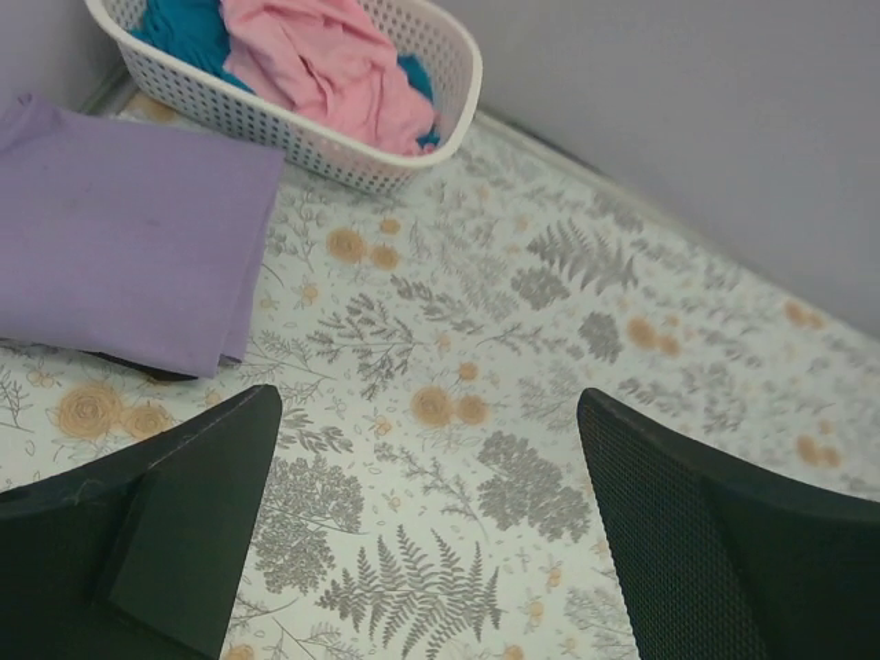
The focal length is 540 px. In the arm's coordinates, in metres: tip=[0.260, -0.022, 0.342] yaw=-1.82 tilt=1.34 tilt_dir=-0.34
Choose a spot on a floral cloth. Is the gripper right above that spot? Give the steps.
Floral cloth: at (435, 323)
Going straight down, the gripper lands at: (271, 521)
Offset right in the picture ≈ 0.133 m
Offset up in the picture ≈ 0.195 m
Picture right, in the arm's axes = (cos(yaw), sin(yaw)) = (cos(-1.82), sin(-1.82)) = (-0.247, -0.969)
Picture up, in the arm's axes = (-sin(yaw), cos(yaw)) = (0.969, -0.247)
Move = offset right * picture right + offset up * picture up = 0.133 * (-0.247, -0.969) + 0.195 * (0.969, -0.247) = (0.156, -0.177) m
New position = tip + move = (0.260, -0.022) + (0.156, -0.177) = (0.416, -0.199) m
Distance to move = sqrt(0.156^2 + (-0.177)^2) = 0.236 m
Lined up (within 0.02 m)? 0.236 >= 0.02, so no
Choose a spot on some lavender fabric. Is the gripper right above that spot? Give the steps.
Lavender fabric: at (132, 223)
Going straight down, the gripper lands at: (271, 521)
Offset right in the picture ≈ -0.143 m
Offset up in the picture ≈ 0.214 m
Picture right, in the arm's axes = (cos(yaw), sin(yaw)) = (cos(-1.82), sin(-1.82)) = (-0.247, -0.969)
Picture up, in the arm's axes = (-sin(yaw), cos(yaw)) = (0.969, -0.247)
Move = offset right * picture right + offset up * picture up = -0.143 * (-0.247, -0.969) + 0.214 * (0.969, -0.247) = (0.243, 0.086) m
New position = tip + move = (0.260, -0.022) + (0.243, 0.086) = (0.503, 0.064) m
Distance to move = sqrt(0.243^2 + 0.086^2) = 0.258 m
Lined up (within 0.02 m)? 0.258 >= 0.02, so no
